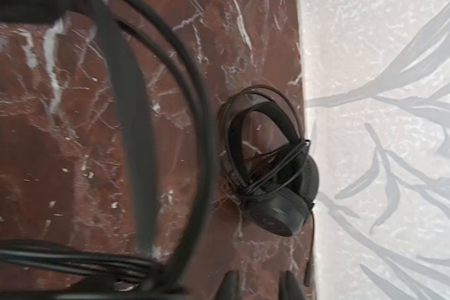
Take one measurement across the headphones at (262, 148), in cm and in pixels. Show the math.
True span ≈ 23.5 cm
Edge pixels: (237, 93), (300, 229)
Apparent span = √((300 − 237)² + (229 − 93)²) = 150 px
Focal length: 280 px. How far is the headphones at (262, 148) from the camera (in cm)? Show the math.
Depth = focal length × true span / apparent span = 280 × 23.5 / 150 = 43.9 cm
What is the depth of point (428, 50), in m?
0.508
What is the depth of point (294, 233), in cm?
42.8
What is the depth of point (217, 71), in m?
0.456
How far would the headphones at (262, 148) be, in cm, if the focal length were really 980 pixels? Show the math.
Depth = focal length × true span / apparent span = 980 × 23.5 / 150 = 153.5 cm
